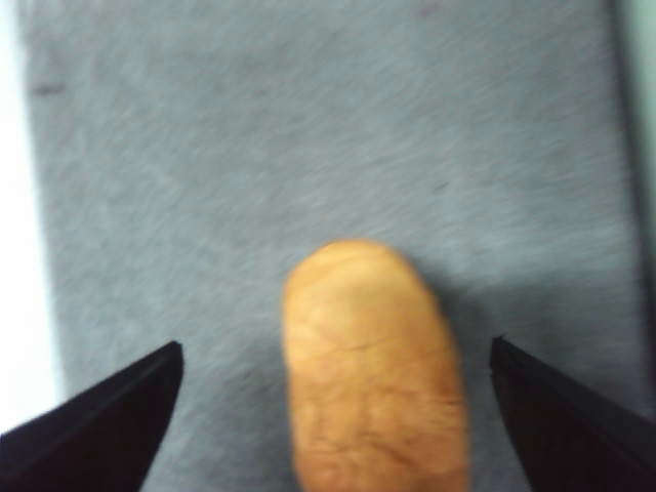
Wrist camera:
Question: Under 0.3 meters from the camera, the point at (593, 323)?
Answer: yes

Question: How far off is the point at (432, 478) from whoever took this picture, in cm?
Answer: Seen from the camera, the point at (432, 478) lies at a depth of 13 centimeters.

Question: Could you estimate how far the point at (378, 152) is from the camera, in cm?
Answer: The point at (378, 152) lies at roughly 17 centimeters from the camera.

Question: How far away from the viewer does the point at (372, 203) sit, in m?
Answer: From where the picture was taken, the point at (372, 203) is about 0.17 meters away.

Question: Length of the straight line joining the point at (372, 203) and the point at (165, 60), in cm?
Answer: The distance of the point at (372, 203) from the point at (165, 60) is about 9 centimeters.

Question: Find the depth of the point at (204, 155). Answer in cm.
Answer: Measured from the camera, the point at (204, 155) is 16 centimeters away.

